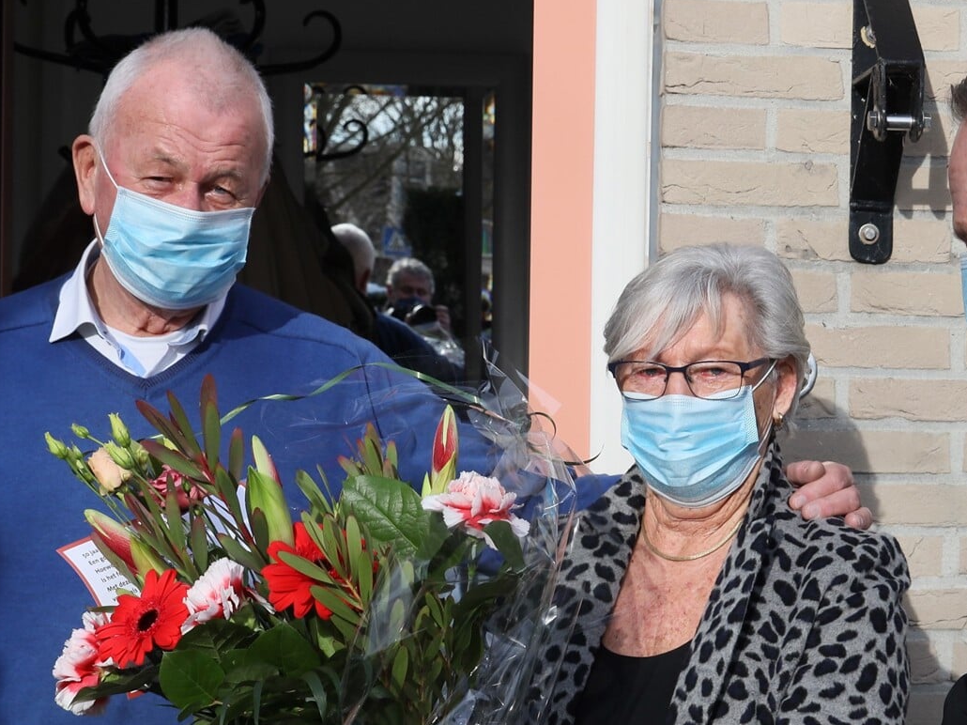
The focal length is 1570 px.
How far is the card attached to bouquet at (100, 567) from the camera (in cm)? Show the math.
Opposite edges: (72, 542), (116, 603)
Real size ≈ 10.4 cm
Size in pixels = sqrt((116 - 72)^2 + (603 - 542)^2) = 75 px
Depth = focal length * real size / size in pixels = 1570 * 10.4 / 75 = 217.7 cm
